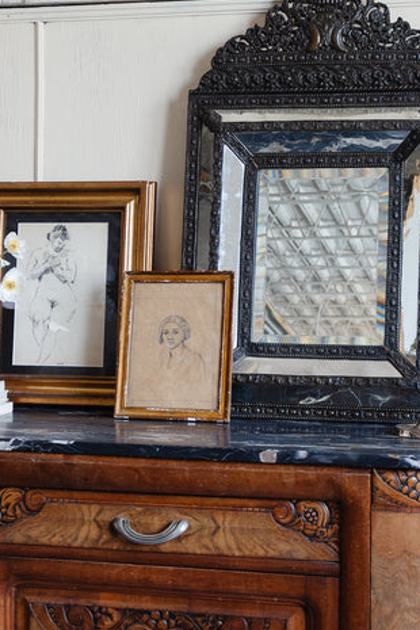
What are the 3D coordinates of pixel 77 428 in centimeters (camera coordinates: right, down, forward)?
(-29, 25, 185)

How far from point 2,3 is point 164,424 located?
4.34 feet

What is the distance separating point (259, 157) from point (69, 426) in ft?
2.75

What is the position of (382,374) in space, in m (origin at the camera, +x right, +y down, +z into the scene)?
(0.42, 0.15, 2.06)

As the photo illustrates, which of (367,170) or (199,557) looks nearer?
(199,557)

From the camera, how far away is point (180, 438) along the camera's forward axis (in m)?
1.71

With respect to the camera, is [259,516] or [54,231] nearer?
[259,516]

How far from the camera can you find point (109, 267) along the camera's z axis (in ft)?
7.50

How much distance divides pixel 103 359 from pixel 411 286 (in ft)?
2.69

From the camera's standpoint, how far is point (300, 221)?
2152mm

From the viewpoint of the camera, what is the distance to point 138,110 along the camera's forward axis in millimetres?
2369

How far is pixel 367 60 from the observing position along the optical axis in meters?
2.16

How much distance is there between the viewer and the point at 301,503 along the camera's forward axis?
62.1 inches

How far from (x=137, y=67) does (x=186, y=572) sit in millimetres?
1411

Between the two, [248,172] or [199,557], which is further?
[248,172]

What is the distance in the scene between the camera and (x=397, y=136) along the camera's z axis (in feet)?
6.99

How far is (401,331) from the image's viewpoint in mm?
2074

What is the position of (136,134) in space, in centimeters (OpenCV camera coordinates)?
(-20, -49, 236)

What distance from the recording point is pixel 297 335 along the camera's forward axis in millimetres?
2128

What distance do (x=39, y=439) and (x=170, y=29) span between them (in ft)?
4.12

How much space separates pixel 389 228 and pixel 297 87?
0.43 metres
